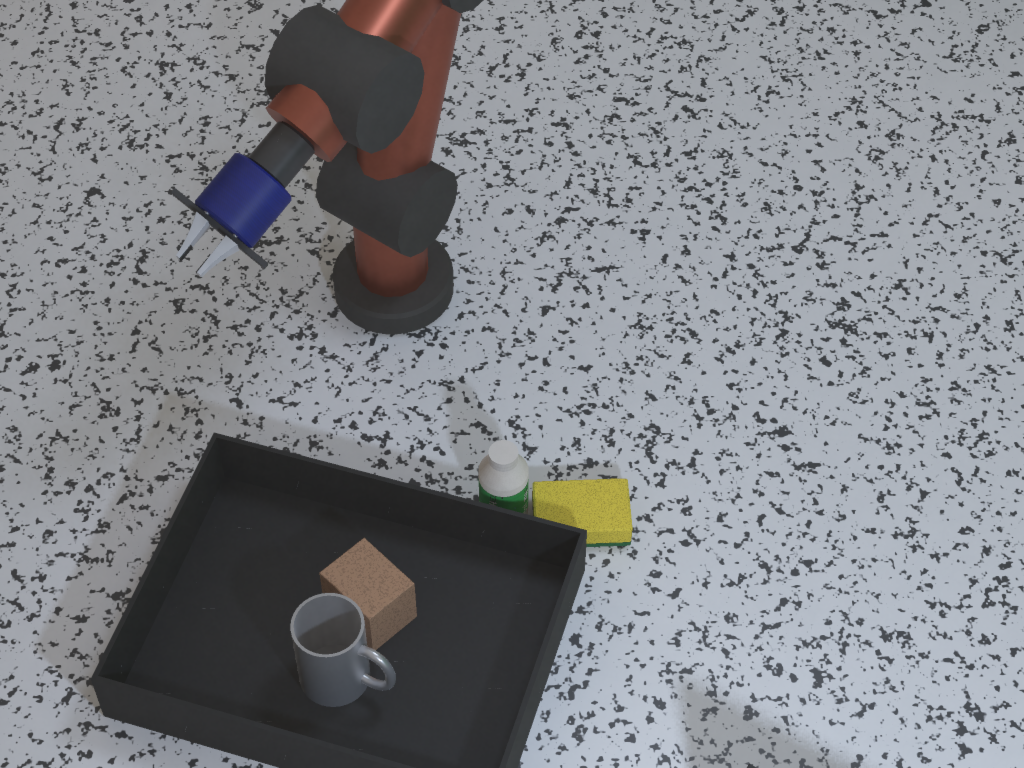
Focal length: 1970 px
> width of the bottle seen at (504, 478)? (in cm) Roughly is fine.
5 centimeters
> How far off is the box seen at (372, 590) from whoever took this picture? (in cm) Roughly is fine.
192 centimeters
> What is the true 3D distance from the box seen at (372, 590) to the mug seen at (332, 634)? (in cm) Roughly is fine.
6 centimeters
> Work out how long the bottle seen at (504, 478) is. (in cm) Roughly is fine.
7 centimeters
> How far is the sponge seen at (587, 508) from where the picture was taken? (in cm) Roughly is fine.
202 centimeters
